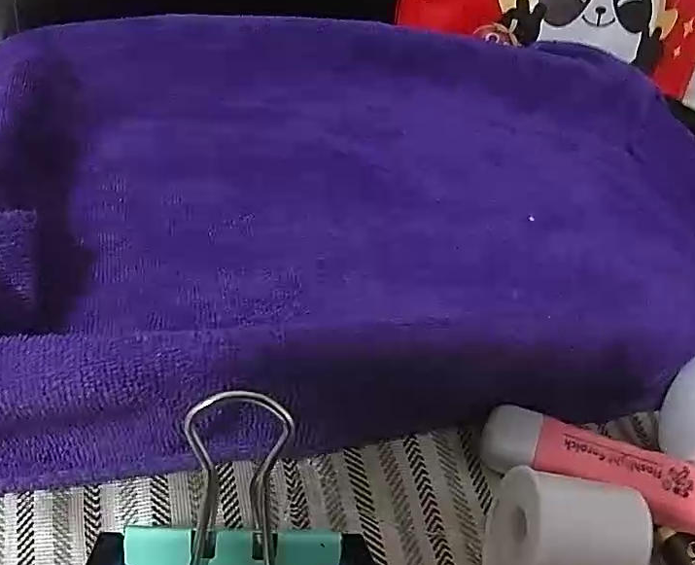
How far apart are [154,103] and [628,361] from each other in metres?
0.211

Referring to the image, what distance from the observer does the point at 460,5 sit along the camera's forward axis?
0.312 meters

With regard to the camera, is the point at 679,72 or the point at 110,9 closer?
the point at 110,9

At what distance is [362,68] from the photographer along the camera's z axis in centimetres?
28.5

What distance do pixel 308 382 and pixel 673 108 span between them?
382mm

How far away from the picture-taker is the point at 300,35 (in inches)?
10.69

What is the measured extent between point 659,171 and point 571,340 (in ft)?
0.730

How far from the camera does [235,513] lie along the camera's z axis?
12.0 centimetres

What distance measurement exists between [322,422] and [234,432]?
0.061 ft

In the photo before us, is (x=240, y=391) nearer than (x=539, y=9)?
Yes

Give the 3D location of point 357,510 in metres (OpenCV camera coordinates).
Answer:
(0.003, 0.052, 0.131)

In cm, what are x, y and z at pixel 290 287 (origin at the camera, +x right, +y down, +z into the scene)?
(-1.7, 0.1, 17.6)

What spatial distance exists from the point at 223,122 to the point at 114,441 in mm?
168

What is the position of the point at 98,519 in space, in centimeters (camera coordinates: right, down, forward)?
(-5.4, 5.1, 11.5)

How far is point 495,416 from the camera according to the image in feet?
0.473

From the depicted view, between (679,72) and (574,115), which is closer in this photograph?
(574,115)

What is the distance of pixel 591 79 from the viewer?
0.318 m

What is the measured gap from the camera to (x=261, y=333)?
115 mm

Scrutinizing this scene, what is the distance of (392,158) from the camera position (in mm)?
245

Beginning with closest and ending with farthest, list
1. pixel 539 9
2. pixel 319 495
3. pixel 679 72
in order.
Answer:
pixel 319 495, pixel 539 9, pixel 679 72

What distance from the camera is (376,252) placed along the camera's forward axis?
0.195 m

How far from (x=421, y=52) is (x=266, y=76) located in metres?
0.081

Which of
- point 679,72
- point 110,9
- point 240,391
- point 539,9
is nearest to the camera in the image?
point 240,391
